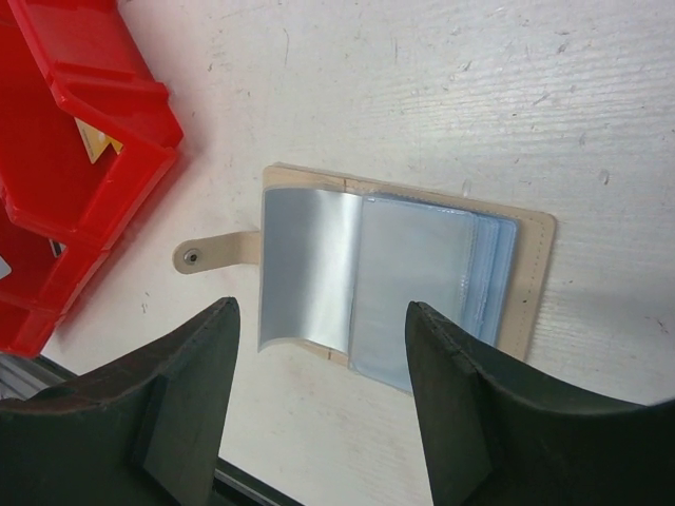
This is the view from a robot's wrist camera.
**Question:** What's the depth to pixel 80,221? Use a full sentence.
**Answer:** The estimated depth of pixel 80,221 from the camera is 32.7 centimeters.

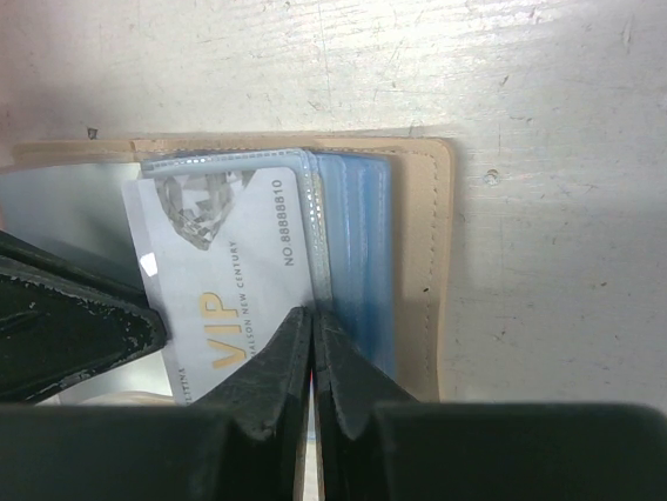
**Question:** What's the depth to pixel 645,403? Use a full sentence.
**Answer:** The estimated depth of pixel 645,403 from the camera is 12.8 centimeters.

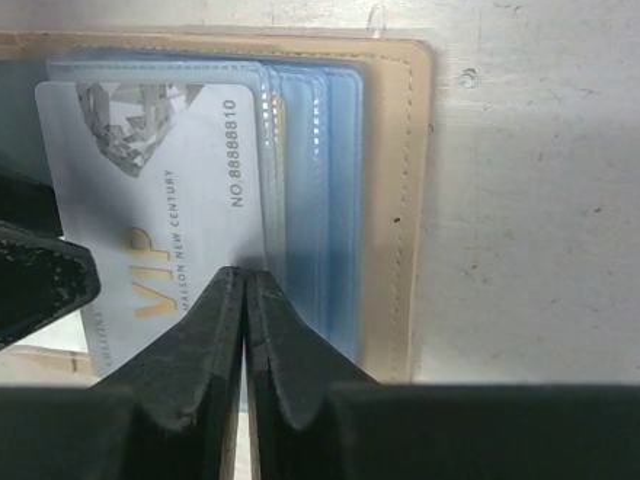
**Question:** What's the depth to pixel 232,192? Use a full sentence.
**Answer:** The estimated depth of pixel 232,192 from the camera is 14.1 centimeters.

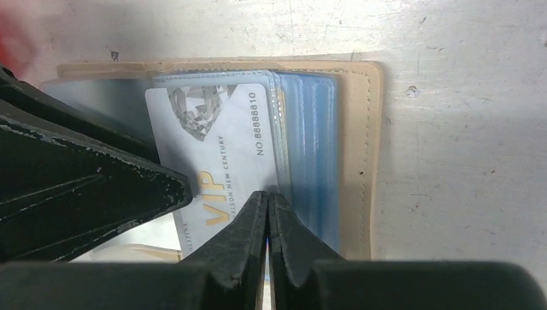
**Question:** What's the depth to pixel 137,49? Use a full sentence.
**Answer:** The estimated depth of pixel 137,49 from the camera is 16.5 centimeters.

